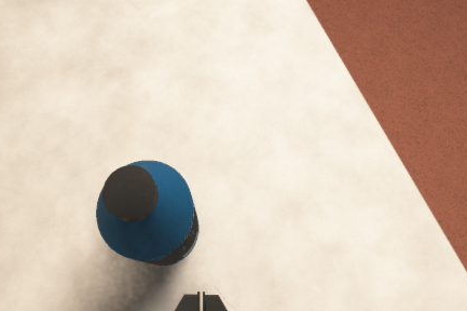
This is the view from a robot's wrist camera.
Operator: How much approach distance remains between the fingertips and the surface at x=165, y=225?
Robot: The surface at x=165, y=225 is 114 mm ahead.
Operator: I'm aiming for the surface at x=165, y=225: left or right from here?
Robot: Left.
Operator: Is the surface at x=370, y=202 still farther away than 100 mm along the line the tool tip is pointing?
Robot: Yep
Operator: From the wrist camera, does the bottle show up left or right of the gripper?
Robot: Left.
Operator: So is the surface at x=370, y=202 left of the fingers, or right of them?
Robot: That's right.
